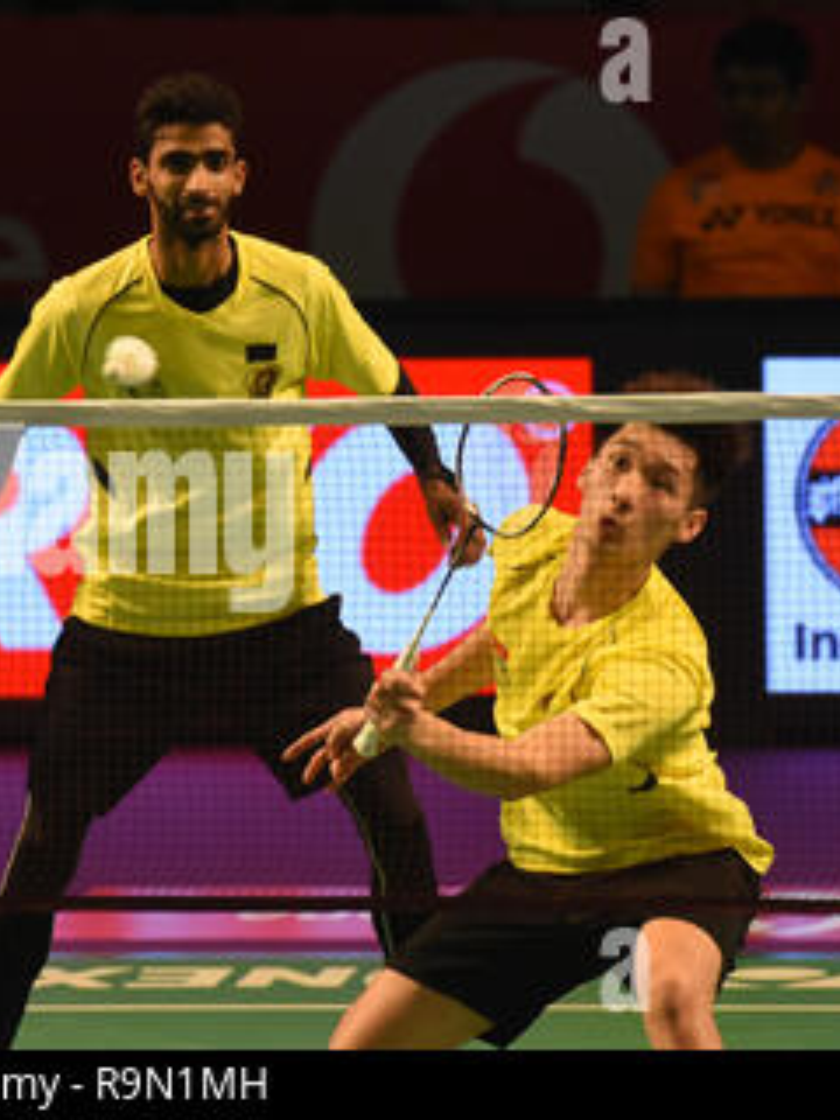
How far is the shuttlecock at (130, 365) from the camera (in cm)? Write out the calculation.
Edges: (102, 363), (159, 363)
Actual size ≈ 12.8 cm
Size in pixels = 159 − 102 = 57 px
Focal length ≈ 6220 px
Distance from the camera = focal length × actual size ÷ size in pixels = 6220 × 12.8 ÷ 57 = 1396.8 cm
